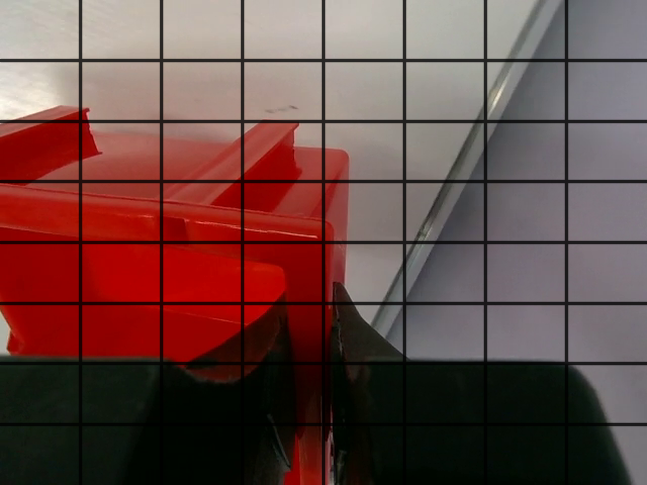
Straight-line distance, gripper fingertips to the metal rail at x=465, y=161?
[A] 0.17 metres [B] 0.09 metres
A
